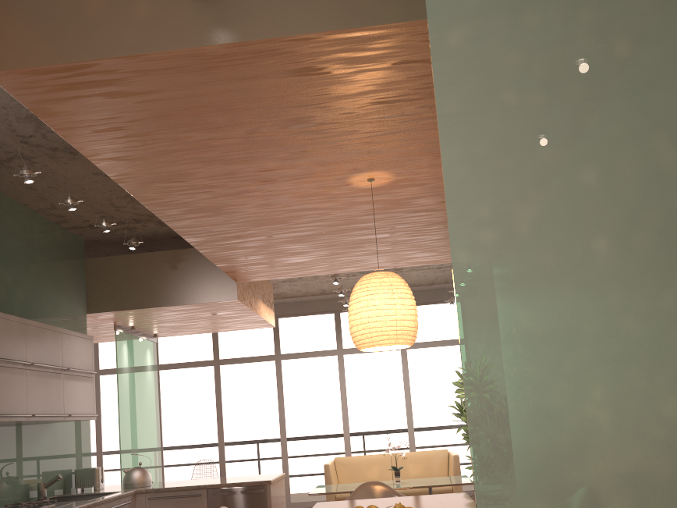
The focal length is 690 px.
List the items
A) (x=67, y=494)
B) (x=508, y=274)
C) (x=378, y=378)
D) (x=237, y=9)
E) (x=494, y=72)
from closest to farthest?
(x=508, y=274) → (x=494, y=72) → (x=237, y=9) → (x=67, y=494) → (x=378, y=378)

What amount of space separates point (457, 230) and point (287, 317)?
9.97 meters

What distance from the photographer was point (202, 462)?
10.8 m

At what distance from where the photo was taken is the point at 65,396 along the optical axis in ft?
17.9

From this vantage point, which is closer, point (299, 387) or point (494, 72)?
point (494, 72)

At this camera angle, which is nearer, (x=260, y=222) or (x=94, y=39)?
(x=94, y=39)

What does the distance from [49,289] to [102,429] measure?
5.60 metres

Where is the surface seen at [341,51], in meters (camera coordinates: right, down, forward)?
(0.01, -0.79, 2.80)

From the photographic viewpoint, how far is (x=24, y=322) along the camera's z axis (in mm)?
4991

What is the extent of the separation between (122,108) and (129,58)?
1.38 feet

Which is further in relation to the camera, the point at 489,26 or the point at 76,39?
the point at 76,39

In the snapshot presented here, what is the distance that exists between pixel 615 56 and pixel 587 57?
0.18ft

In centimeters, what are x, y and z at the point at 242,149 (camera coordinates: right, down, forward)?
(-50, -54, 365)

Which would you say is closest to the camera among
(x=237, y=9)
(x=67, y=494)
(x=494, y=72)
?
(x=494, y=72)

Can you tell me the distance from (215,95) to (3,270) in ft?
11.0

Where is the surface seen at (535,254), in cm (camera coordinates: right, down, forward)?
(38, 0, 134)

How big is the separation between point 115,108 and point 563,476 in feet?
8.37

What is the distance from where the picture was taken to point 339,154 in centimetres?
383

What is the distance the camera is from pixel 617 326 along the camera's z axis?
130cm

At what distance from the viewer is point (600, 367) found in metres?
1.28

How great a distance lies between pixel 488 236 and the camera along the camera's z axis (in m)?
1.36

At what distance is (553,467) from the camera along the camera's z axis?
125 cm

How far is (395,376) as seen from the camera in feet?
35.6
